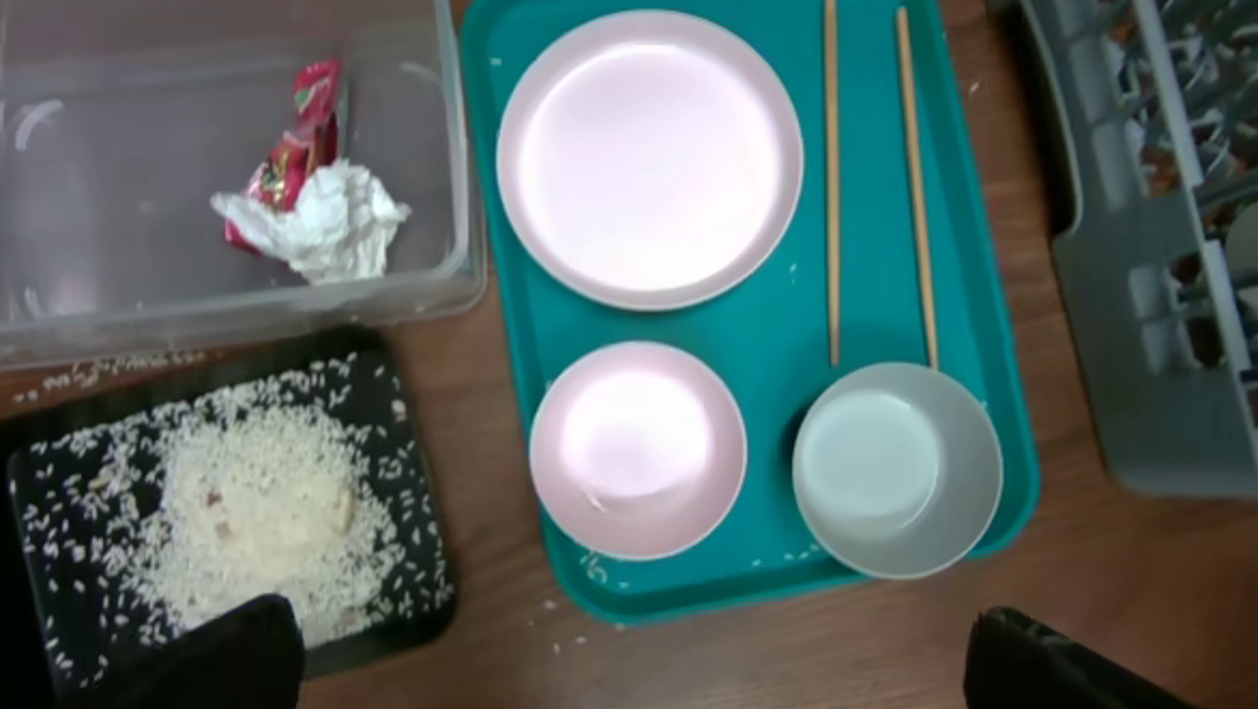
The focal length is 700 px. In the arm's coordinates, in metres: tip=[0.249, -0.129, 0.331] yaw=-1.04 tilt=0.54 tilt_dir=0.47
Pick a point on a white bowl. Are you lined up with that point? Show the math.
White bowl: pixel (636, 447)
Going straight down, the gripper lands at: (613, 488)
Error right in the image ≈ 0.013 m
Error up in the image ≈ 0.025 m
Image right, in the arm's axes = (cos(yaw), sin(yaw)) = (cos(-1.04), sin(-1.04)) = (0.506, -0.862)
Image up, in the arm's axes = (-sin(yaw), cos(yaw)) = (0.862, 0.506)
Move = error right × image right + error up × image up = 0.013 × (0.506, -0.862) + 0.025 × (0.862, 0.506) = (0.028, 0.001) m
New position = tip + move = (0.249, -0.129) + (0.028, 0.001) = (0.277, -0.128) m
Distance to move = √(0.028² + 0.001²) = 0.028 m
Lined up (within 0.02 m)? 0.028 ≥ 0.02, so no
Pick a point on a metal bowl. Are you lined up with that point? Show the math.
Metal bowl: pixel (896, 467)
Going straight down, the gripper lands at: (613, 488)
Error right in the image ≈ 0.174 m
Error up in the image ≈ 0.015 m
Image right, in the arm's axes = (cos(yaw), sin(yaw)) = (cos(-1.04), sin(-1.04)) = (0.506, -0.862)
Image up, in the arm's axes = (-sin(yaw), cos(yaw)) = (0.862, 0.506)
Move = error right × image right + error up × image up = 0.174 × (0.506, -0.862) + 0.015 × (0.862, 0.506) = (0.101, -0.142) m
New position = tip + move = (0.249, -0.129) + (0.101, -0.142) = (0.350, -0.271) m
Distance to move = √(0.101² + (-0.142)²) = 0.174 m
Lined up (within 0.02 m)? 0.174 ≥ 0.02, so no
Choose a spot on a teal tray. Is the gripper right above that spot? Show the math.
Teal tray: pixel (776, 377)
Going straight down, the gripper lands at: (613, 488)
Error right in the image ≈ 0.100 m
Error up in the image ≈ 0.070 m
Image right, in the arm's axes = (cos(yaw), sin(yaw)) = (cos(-1.04), sin(-1.04)) = (0.506, -0.862)
Image up, in the arm's axes = (-sin(yaw), cos(yaw)) = (0.862, 0.506)
Move = error right × image right + error up × image up = 0.100 × (0.506, -0.862) + 0.070 × (0.862, 0.506) = (0.111, -0.051) m
New position = tip + move = (0.249, -0.129) + (0.111, -0.051) = (0.360, -0.180) m
Distance to move = √(0.111² + (-0.051)²) = 0.122 m
Lined up (within 0.02 m)? 0.122 ≥ 0.02, so no
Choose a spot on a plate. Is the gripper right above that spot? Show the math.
Plate: pixel (647, 157)
Going straight down, the gripper lands at: (613, 488)
Error right in the image ≈ 0.018 m
Error up in the image ≈ 0.206 m
Image right, in the arm's axes = (cos(yaw), sin(yaw)) = (cos(-1.04), sin(-1.04)) = (0.506, -0.862)
Image up, in the arm's axes = (-sin(yaw), cos(yaw)) = (0.862, 0.506)
Move = error right × image right + error up × image up = 0.018 × (0.506, -0.862) + 0.206 × (0.862, 0.506) = (0.187, 0.089) m
New position = tip + move = (0.249, -0.129) + (0.187, 0.089) = (0.436, -0.040) m
Distance to move = √(0.187² + 0.089²) = 0.207 m
Lined up (within 0.02 m)? 0.207 ≥ 0.02, so no
